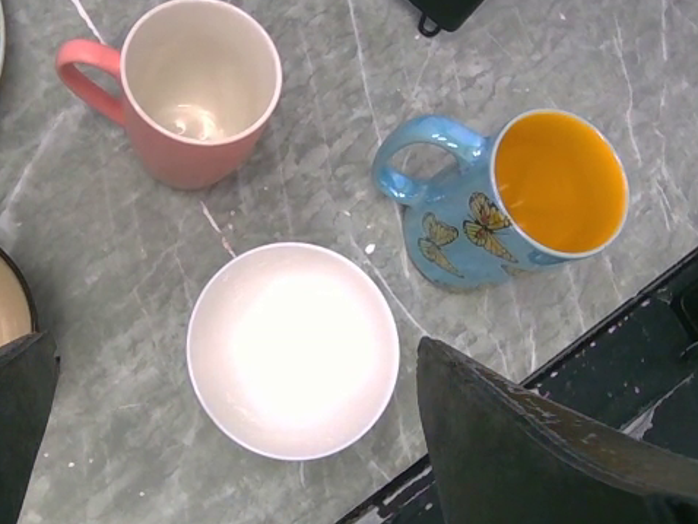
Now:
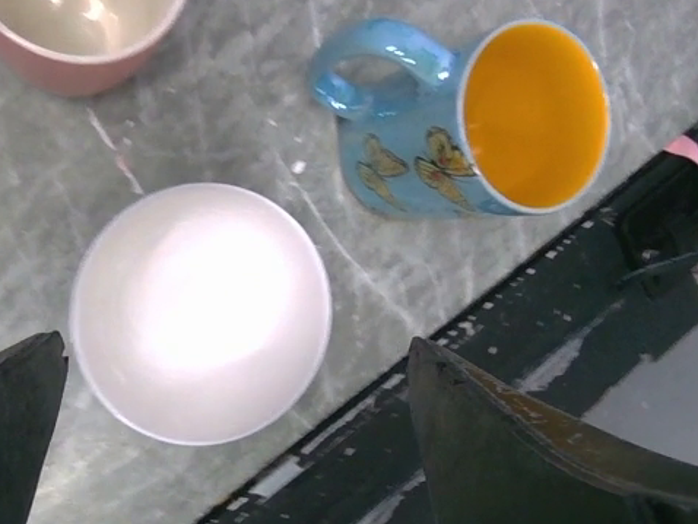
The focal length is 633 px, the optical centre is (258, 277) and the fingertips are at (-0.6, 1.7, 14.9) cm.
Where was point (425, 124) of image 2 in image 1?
[468, 194]
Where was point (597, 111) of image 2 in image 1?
[616, 180]
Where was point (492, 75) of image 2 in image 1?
[526, 161]
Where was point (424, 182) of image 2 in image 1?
[472, 242]
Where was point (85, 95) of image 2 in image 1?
[199, 188]
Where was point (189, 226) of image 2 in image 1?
[276, 277]
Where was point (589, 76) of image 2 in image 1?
[605, 154]
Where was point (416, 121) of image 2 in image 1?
[462, 196]
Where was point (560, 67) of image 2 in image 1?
[579, 149]
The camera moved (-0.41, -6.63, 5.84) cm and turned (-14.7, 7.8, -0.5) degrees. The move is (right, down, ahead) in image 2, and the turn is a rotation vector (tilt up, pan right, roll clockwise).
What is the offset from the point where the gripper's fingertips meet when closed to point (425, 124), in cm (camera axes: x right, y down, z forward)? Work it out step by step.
Same point in image 1: (468, 194)
Lens distortion: small
With the camera's turn undone = (468, 194) rotated by (14.7, -7.8, 0.5) degrees = (388, 27)
Shift in y = 27 − 124 = -97 px
Pixels from centre = 27 − 277 = -250 px
Depth = (focal length × move down − pixels from centre × move ahead) ÷ shift = (633 × (-6.63) − (-250) × 5.84) ÷ (-97) = (-4196.79 − (-1460)) ÷ (-97) = -2736.79 ÷ (-97) = 28.2 cm
Right of the camera = (x − centre x) × depth ÷ focal length = (425 − 258) × 28.2 ÷ 633 = 7.4 cm
Down from the camera = (y − centre y) × depth ÷ focal length = (124 − 277) × 28.2 ÷ 633 = -6.8 cm
Offset = (right, down, depth) − fingertips = (7.4, -6.8, 28.2) − (-0.6, 1.7, 14.9) = (8.0, -8.5, 13.3) cm
Is that point where the fingertips would close? no
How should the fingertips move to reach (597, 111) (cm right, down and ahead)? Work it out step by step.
Same point in image 1: (616, 180)
Lens distortion: small
With the camera's turn undone = (616, 180) rotated by (14.7, -7.8, 0.5) degrees = (532, 19)
Shift in y = 19 − 111 = -92 px
Pixels from centre = 19 − 277 = -258 px
Depth = (focal length × move down − pixels from centre × move ahead) ÷ shift = (633 × (-6.63) − (-258) × 5.84) ÷ (-92) = (-4196.79 − (-1506.72)) ÷ (-92) = -2690.07 ÷ (-92) = 29.2 cm
Right of the camera ≈ 15.9 cm
Down from the camera ≈ -7.7 cm
Offset = (right, down, depth) − fingertips = (15.9, -7.7, 29.2) − (-0.6, 1.7, 14.9) = (16.5, -9.4, 14.3) cm
Is that point where the fingertips would close? no
